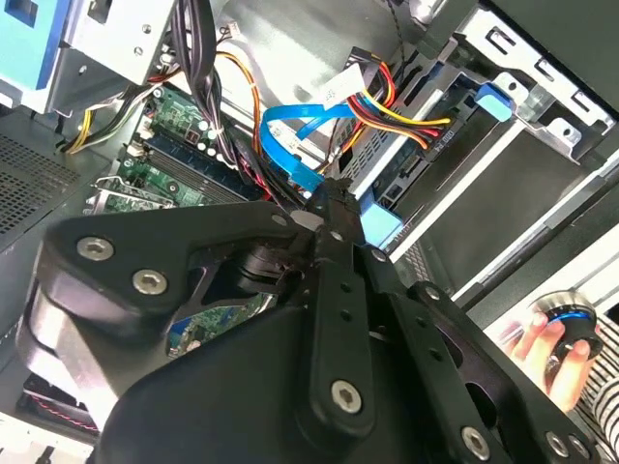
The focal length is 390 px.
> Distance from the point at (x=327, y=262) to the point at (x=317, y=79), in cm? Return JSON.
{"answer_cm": 25.9}
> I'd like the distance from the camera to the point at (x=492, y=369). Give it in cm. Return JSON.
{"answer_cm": 9.6}
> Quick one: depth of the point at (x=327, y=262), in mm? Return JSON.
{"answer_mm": 96}
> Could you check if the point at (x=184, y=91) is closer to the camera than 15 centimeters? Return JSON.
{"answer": false}
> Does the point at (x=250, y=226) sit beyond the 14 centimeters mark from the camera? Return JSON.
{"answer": false}
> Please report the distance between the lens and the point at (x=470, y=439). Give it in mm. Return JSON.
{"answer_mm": 65}
